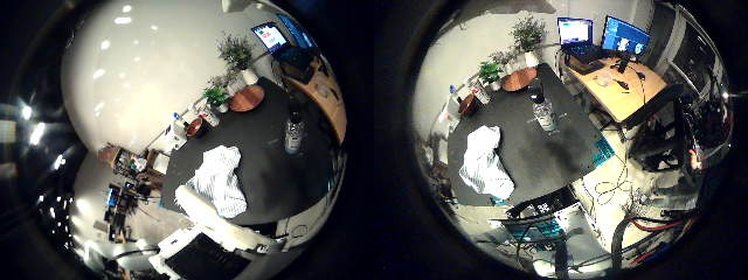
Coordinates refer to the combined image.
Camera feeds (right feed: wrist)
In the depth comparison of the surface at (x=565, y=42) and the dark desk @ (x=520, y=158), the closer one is the dark desk @ (x=520, y=158).
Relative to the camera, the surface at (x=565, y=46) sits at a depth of 0.555 meters.
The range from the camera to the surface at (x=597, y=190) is 0.851 meters.
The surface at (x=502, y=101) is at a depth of 0.459 meters.
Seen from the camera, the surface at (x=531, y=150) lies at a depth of 0.334 meters.
